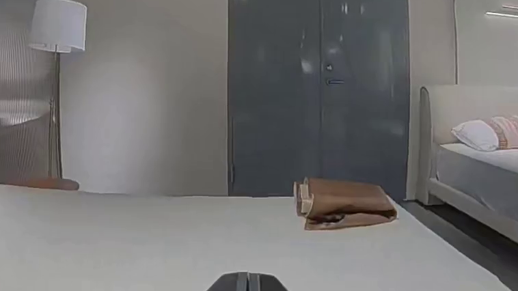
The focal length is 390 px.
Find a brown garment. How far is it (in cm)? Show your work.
Pixel: (328, 205)
Endpoints: (295, 203), (393, 203)
Apparent size = 393 − 295 = 98 px
True size ≈ 29.2 cm
Distance = focal length × true size / apparent size = 390 × 29.2 / 98 = 116.2 cm
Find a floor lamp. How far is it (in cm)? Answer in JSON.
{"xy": [59, 20], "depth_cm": 210.9}
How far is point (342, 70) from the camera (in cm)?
298.6
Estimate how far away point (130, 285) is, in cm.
68.4
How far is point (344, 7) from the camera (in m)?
2.967
